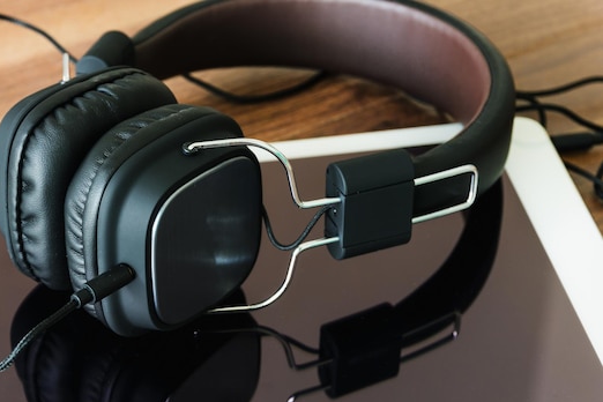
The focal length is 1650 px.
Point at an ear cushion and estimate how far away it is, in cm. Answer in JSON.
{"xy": [56, 158], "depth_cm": 47.9}
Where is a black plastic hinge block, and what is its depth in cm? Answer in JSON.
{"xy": [370, 202], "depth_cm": 50.3}
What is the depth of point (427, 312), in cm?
54.3
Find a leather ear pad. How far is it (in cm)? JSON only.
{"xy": [140, 199], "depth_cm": 47.0}
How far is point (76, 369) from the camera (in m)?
0.522
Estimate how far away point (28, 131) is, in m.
0.481
